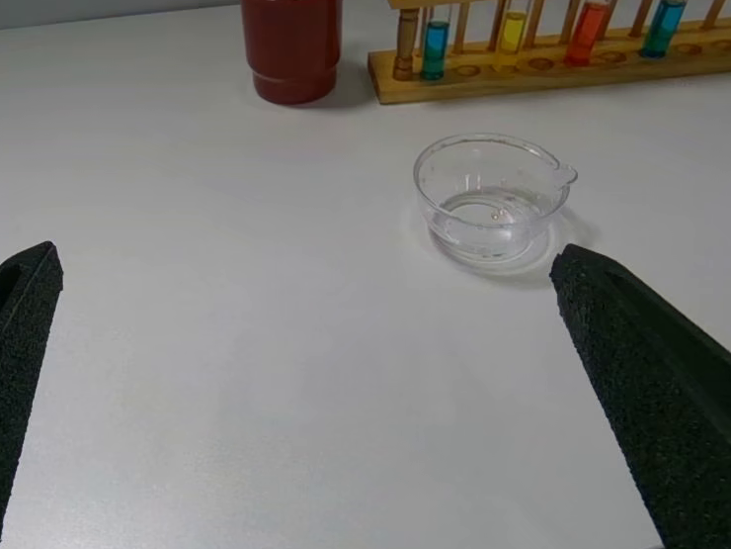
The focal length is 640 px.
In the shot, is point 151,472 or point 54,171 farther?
point 54,171

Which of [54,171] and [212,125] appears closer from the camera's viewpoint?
[54,171]

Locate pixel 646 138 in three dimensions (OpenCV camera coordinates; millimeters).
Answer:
(194, -95, 487)

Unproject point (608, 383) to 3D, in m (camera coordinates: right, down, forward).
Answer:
(0.039, 0.018, 0.113)

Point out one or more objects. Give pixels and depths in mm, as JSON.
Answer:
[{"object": "container", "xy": [449, 188], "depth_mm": 443}]

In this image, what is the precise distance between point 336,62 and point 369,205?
147 mm

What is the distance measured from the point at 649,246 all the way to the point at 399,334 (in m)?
0.165

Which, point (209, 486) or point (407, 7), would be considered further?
point (407, 7)

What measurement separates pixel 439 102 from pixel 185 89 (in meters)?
0.210

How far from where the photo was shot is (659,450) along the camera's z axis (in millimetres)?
98

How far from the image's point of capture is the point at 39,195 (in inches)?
17.03

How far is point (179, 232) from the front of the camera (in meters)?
0.408

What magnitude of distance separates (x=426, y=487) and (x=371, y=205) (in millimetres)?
197

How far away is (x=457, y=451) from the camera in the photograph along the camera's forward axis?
31.0cm

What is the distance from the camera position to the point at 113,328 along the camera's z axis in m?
0.352

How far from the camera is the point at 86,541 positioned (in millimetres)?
266

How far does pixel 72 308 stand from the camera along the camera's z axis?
14.21 inches

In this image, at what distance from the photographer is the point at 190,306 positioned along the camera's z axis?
0.366 metres
